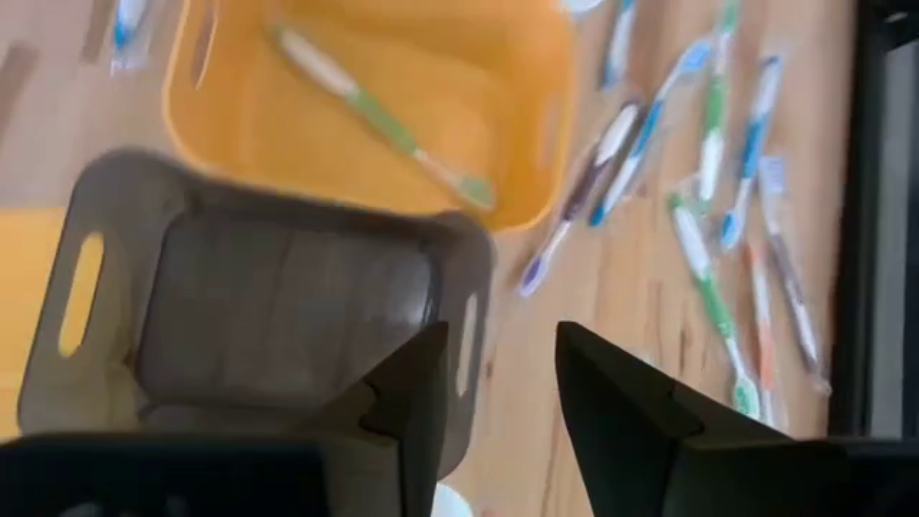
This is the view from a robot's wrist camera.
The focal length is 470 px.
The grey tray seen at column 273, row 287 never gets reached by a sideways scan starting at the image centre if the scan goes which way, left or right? right
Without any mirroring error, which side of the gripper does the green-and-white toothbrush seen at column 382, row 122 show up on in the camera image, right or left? left
